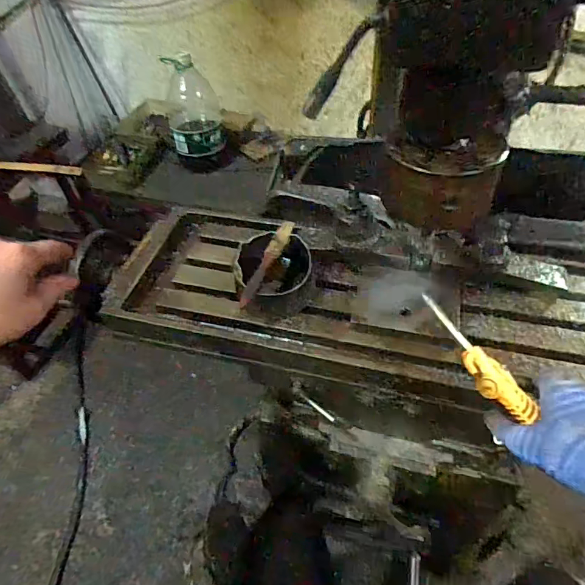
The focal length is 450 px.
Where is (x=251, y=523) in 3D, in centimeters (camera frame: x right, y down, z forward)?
(-6.1, 34.5, 66.3)

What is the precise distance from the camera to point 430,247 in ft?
1.94

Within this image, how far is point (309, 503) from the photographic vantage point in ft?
2.24

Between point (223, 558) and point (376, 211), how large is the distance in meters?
0.53

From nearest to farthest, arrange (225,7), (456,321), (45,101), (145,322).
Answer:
(456,321) → (145,322) → (225,7) → (45,101)

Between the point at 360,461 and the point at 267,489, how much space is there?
0.15m

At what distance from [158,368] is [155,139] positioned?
1377mm

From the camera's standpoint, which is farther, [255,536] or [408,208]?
[255,536]

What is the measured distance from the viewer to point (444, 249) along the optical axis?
58.8 cm

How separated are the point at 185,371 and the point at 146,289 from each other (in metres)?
0.13

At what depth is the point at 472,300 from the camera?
586mm

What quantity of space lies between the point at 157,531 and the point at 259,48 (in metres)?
1.69

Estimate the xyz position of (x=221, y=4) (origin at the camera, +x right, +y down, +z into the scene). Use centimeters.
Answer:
(-26.2, -106.4, 164.6)

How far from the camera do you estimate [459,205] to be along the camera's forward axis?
570 mm

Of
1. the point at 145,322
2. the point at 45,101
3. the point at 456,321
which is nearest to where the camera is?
the point at 456,321

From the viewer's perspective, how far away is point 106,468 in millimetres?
564

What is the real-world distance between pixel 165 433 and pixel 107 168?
1.32 metres

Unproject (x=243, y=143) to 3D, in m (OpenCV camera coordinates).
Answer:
(-0.181, -0.552, 1.649)

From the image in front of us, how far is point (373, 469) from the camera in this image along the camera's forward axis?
0.64m

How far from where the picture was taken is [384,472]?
640 mm

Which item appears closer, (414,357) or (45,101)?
(414,357)

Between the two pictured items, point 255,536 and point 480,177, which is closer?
point 480,177

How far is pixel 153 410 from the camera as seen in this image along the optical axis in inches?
24.36
